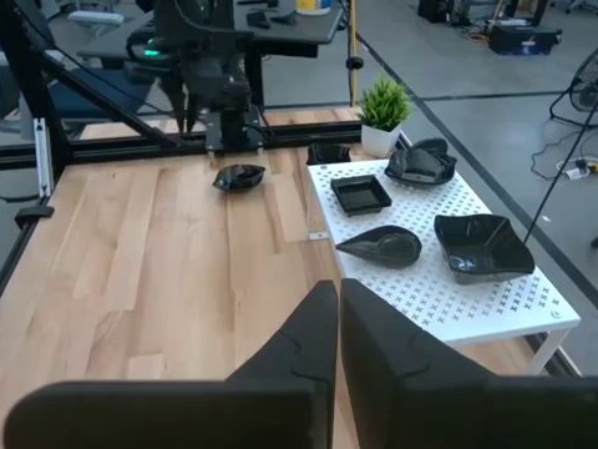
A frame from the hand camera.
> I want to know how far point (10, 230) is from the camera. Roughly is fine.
72 cm
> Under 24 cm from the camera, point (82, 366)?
nope
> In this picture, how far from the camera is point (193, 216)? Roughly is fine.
73 cm
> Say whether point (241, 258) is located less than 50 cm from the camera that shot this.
nope
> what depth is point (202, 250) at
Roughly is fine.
66 cm
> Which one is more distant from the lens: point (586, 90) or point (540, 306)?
point (586, 90)
